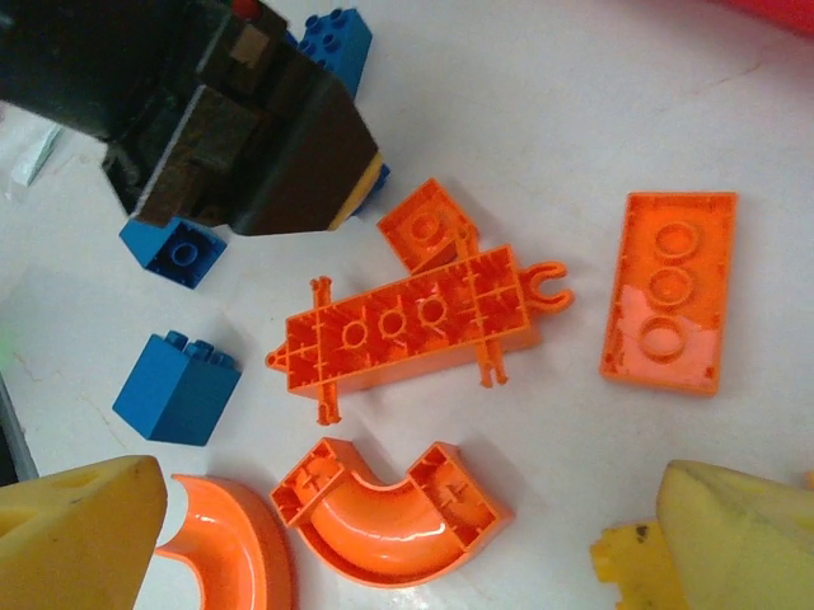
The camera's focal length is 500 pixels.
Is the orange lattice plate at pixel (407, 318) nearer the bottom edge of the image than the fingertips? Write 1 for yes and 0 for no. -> 0
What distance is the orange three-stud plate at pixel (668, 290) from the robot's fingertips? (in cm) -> 11.1cm
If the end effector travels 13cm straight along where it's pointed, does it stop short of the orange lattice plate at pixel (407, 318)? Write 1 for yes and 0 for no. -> 0
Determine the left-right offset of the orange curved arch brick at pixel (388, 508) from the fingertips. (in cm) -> 0.7cm left
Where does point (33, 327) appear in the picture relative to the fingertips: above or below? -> above
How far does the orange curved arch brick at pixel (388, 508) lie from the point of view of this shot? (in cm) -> 17.3cm
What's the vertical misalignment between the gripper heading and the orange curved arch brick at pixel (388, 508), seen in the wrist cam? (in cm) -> 6.9cm down
